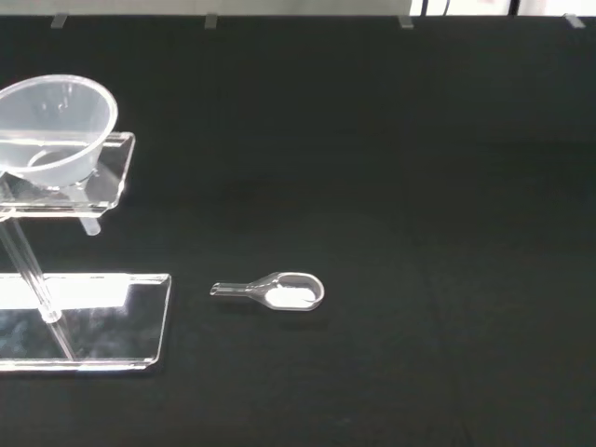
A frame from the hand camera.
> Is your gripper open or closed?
Can't tell; it isn't in view.
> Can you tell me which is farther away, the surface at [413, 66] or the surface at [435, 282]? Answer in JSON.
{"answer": "surface at [413, 66]"}
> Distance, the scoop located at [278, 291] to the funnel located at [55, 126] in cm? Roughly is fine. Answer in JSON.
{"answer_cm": 25}
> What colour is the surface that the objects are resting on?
Black
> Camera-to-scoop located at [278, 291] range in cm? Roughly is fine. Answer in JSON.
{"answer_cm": 54}
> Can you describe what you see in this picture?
A small clear scoop lies on a dark surface, with a translucent funnel held in a clear plastic stand to its left.
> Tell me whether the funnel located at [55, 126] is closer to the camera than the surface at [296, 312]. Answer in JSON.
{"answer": true}
